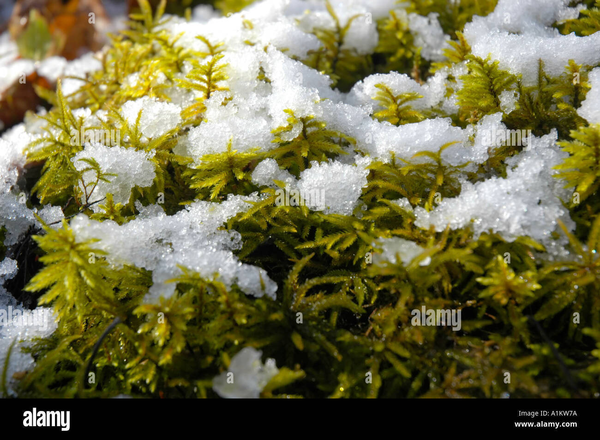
I'd like the distance from the camera to the snow crystal clump near (x=179, y=245).
(A) 6.6 centimetres (B) 12.8 centimetres (C) 3.4 centimetres
(B)

Quick one: point (x=350, y=193) or point (x=449, y=373), which is farther out from the camera?
(A) point (x=350, y=193) (B) point (x=449, y=373)
(A)

So how far away from us is point (x=35, y=317) in this picture?
(A) 7.8 centimetres (B) 12.9 centimetres
(B)

